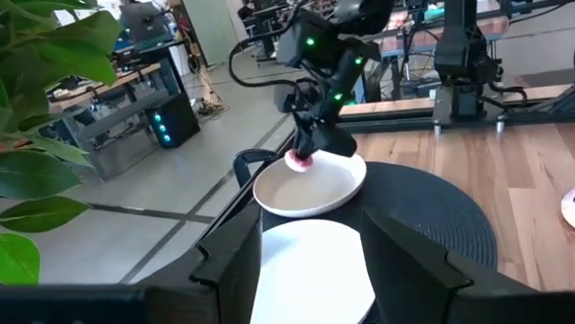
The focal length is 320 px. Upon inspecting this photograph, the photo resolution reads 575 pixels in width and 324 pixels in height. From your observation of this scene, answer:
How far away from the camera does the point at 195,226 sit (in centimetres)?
223.6

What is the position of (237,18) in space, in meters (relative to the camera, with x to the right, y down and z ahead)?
(-0.810, -2.307, 5.171)

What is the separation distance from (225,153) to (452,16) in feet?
9.447

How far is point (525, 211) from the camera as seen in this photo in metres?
0.401

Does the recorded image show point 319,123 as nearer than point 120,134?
Yes

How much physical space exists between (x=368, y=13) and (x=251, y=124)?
11.291 feet

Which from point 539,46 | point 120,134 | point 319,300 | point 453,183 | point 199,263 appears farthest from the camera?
point 120,134

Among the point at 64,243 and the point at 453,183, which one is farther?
the point at 64,243

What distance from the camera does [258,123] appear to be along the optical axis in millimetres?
3795

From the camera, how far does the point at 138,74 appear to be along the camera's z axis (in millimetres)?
3979

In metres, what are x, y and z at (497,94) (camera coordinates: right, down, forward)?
(0.442, -0.142, 0.666)

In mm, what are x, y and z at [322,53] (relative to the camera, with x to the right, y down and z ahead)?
(47, -147, 438)

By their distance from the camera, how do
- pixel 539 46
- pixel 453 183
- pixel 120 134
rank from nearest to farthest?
pixel 453 183
pixel 539 46
pixel 120 134

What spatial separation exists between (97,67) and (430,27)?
1718 mm

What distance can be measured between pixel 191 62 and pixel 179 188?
3.082 m

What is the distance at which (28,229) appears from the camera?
0.144 m

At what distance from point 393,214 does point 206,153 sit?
3122mm

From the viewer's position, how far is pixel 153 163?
3556 mm

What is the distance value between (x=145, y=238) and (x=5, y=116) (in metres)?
2.378

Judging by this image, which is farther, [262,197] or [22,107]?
[262,197]

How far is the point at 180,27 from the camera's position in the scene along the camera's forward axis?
498.2 centimetres

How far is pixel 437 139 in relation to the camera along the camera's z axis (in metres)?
0.620

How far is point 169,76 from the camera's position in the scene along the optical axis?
427.0cm
